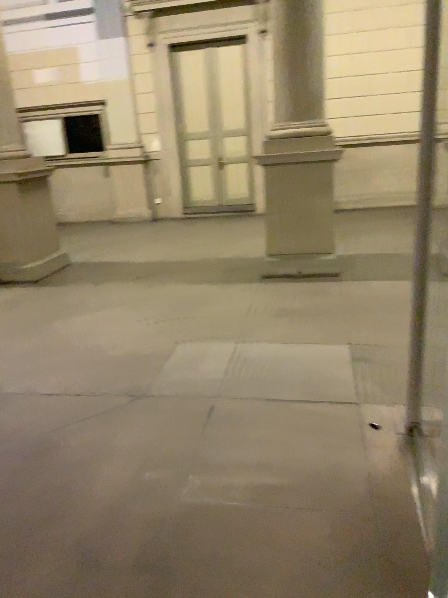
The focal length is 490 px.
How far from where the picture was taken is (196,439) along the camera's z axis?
2652mm

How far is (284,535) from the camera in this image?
1.97 metres

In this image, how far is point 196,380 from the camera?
3303 mm

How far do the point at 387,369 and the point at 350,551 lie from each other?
1.59m

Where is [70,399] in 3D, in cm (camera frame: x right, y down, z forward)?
(-98, 68, 317)

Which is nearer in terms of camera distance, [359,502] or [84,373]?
[359,502]

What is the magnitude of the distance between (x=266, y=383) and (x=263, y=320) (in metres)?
1.13

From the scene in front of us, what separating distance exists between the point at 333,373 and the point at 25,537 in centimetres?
201

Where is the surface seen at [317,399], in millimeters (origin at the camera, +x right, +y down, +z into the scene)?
(564, 638, 2955)

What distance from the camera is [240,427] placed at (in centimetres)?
273

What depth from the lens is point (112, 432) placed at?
2.77 meters

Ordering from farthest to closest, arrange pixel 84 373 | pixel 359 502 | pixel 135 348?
pixel 135 348, pixel 84 373, pixel 359 502

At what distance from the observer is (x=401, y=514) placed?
6.61 feet

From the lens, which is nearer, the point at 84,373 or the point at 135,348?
the point at 84,373

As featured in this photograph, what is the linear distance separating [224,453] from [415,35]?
2527mm

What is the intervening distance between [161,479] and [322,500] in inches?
29.7

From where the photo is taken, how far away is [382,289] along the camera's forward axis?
15.2ft

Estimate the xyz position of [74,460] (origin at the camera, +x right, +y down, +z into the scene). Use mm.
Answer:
(-761, 860, 2541)

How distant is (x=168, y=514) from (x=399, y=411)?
1.40 m

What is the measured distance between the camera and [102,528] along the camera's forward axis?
6.80 feet

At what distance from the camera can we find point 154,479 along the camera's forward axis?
7.73ft

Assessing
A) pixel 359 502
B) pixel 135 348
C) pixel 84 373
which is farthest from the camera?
pixel 135 348
